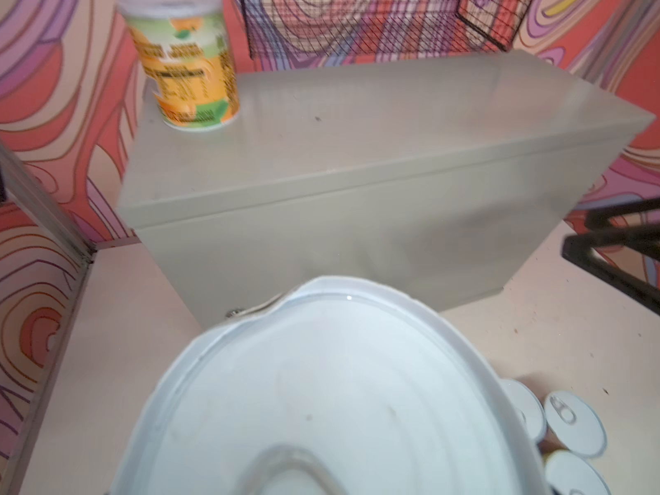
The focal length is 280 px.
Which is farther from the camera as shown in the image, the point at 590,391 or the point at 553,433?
the point at 590,391

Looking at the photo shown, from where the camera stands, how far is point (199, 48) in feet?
0.696

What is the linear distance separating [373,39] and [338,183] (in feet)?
1.382

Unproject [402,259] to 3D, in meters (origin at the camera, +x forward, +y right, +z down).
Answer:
(0.360, 0.094, 0.014)

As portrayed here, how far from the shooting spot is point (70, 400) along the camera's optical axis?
0.433 metres

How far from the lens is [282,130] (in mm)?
259

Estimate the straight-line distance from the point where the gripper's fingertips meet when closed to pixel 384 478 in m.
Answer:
0.097

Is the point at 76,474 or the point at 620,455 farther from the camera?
the point at 620,455

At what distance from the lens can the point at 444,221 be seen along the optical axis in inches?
12.77

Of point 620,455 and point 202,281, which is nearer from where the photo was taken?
point 202,281

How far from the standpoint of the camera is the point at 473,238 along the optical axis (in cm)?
37.6

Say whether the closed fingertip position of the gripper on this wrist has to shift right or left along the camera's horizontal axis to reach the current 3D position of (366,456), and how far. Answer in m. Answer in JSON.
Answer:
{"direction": "right", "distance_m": 0.022}

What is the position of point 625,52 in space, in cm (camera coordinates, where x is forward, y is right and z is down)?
(58.9, 63.4, -39.2)

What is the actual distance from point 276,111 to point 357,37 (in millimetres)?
333

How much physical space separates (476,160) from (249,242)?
0.748 feet

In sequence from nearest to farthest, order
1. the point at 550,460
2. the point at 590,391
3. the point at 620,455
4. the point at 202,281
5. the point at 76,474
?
the point at 202,281 < the point at 550,460 < the point at 76,474 < the point at 620,455 < the point at 590,391

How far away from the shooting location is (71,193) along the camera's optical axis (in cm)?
55.5

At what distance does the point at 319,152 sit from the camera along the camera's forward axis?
0.240m

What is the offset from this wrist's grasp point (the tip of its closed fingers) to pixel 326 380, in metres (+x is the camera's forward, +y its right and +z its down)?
(0.086, -0.001, 0.031)

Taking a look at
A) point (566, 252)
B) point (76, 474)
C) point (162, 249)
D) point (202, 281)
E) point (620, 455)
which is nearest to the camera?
point (566, 252)

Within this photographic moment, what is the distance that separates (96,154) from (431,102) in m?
0.594

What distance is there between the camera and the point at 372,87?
0.326m

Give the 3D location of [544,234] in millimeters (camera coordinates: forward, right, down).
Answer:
(437, 337, -19)

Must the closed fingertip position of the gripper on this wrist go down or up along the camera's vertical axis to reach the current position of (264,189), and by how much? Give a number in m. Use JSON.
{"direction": "up", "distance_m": 0.092}

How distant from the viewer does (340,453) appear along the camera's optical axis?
0.065m

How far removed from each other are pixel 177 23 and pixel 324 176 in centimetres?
14.7

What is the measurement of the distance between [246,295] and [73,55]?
451mm
